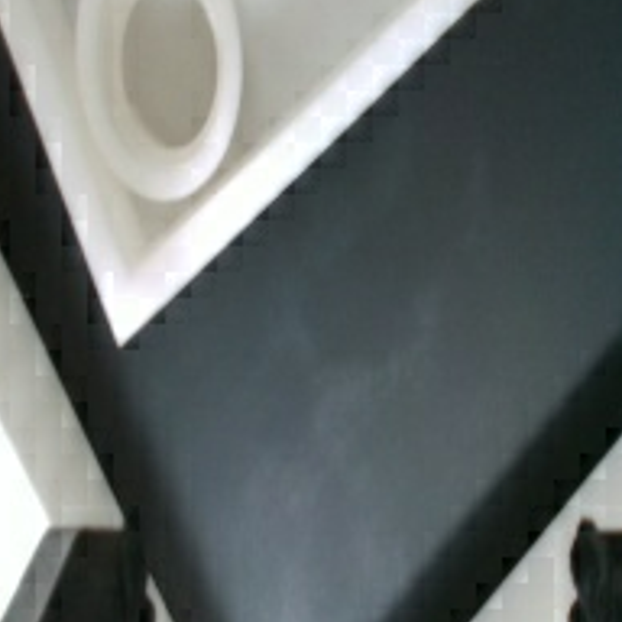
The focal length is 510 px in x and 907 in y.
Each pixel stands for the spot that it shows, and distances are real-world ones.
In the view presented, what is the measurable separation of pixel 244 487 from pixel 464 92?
0.089 m

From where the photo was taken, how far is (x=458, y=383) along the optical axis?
0.153 metres

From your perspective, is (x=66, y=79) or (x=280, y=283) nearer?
(x=66, y=79)

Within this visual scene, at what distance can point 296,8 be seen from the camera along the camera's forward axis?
131 mm

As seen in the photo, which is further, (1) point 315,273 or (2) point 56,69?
(1) point 315,273

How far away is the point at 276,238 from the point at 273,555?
53 mm

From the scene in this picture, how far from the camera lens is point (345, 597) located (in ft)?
0.511

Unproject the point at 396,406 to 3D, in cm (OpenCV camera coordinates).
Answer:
(2.5, 1.6, 15.1)

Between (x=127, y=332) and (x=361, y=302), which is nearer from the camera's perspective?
(x=127, y=332)

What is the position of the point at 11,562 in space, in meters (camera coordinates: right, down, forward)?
(-0.063, 0.030, 0.111)

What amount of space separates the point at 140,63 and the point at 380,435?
0.284 ft

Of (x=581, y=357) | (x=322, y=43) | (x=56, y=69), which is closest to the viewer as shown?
(x=56, y=69)

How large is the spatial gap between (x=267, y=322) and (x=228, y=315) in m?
0.011

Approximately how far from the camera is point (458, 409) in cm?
15.4

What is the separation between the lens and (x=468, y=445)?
0.511 feet

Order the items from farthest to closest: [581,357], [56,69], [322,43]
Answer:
[581,357] > [322,43] > [56,69]

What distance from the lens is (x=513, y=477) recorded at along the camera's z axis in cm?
15.9

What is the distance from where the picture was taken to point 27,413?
0.384 feet

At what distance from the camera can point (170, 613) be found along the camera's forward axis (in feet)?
0.488

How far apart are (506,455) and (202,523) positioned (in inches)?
3.64

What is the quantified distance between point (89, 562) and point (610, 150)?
152mm

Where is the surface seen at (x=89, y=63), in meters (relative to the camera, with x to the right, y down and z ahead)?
(-0.044, -0.028, 0.102)

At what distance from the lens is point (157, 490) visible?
14.4 cm
